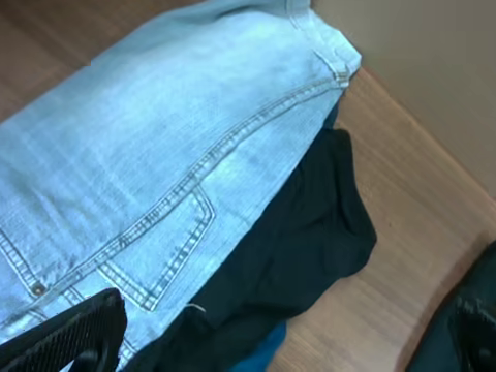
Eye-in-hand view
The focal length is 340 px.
<question>What left/right and up/down correction puts the blue garment located at (276, 336) dead ahead of the jaws? Roughly is fine. Don't use digits.</question>
<answer>One centimetre left, then twenty-three centimetres down</answer>
<question>Determine whether the fabric located at (120, 184) is positioned to the right of the gripper in the frame.</question>
<answer>No</answer>
<question>What distance along the pointing axis separates the jaws from the fabric located at (120, 184)? Roughly is fine. Don't use digits.</question>
<answer>Twenty-one centimetres</answer>
<question>Would moving the gripper 10 centimetres in its pointing direction leave it still before the blue garment located at (276, 336)?</question>
<answer>Yes</answer>
